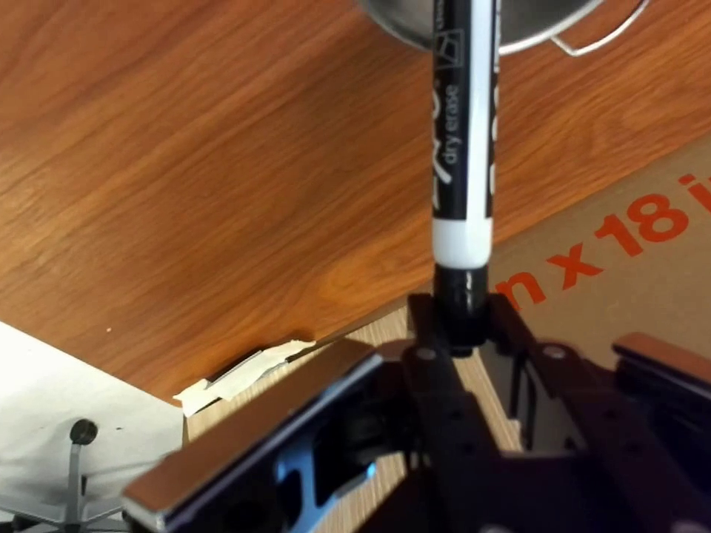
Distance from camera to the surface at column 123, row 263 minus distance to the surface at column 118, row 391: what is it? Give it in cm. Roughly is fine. -139
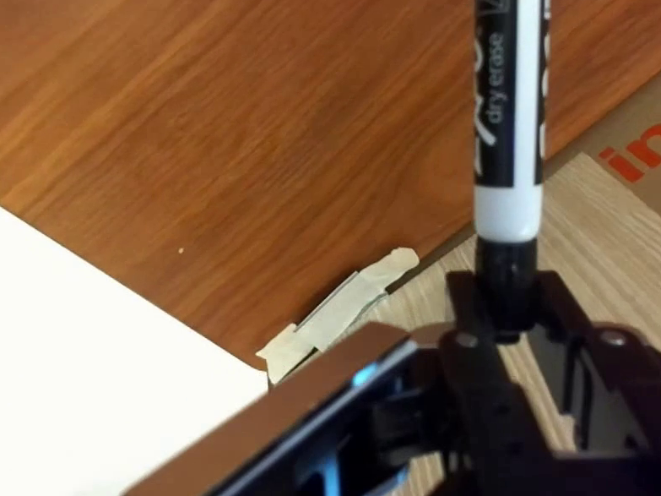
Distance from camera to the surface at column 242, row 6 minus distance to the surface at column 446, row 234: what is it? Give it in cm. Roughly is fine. -8
